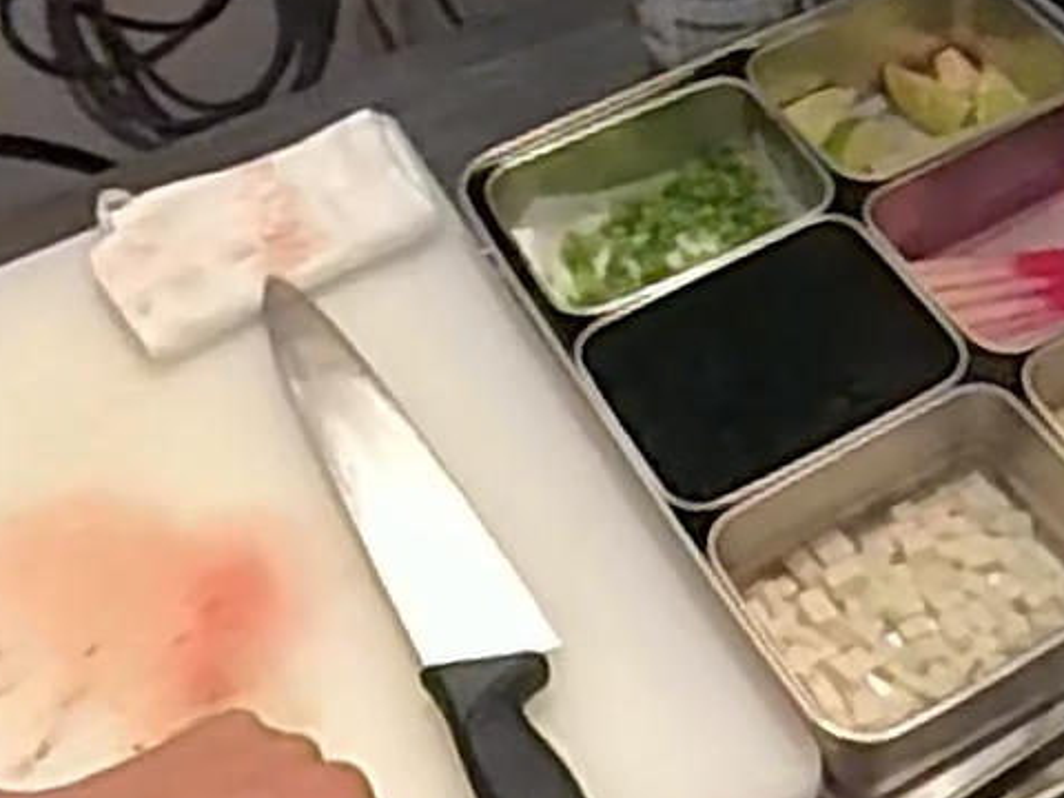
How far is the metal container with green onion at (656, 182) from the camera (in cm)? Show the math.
Endpoints: (524, 270), (810, 151)
True size ≈ 14.0 cm
Size in pixels = √((810 - 524)² + (270 - 151)²) = 310 px
Focal length ≈ 1700 px
Depth = focal length · true size / size in pixels = 1700 · 14.0 / 310 = 76.8 cm
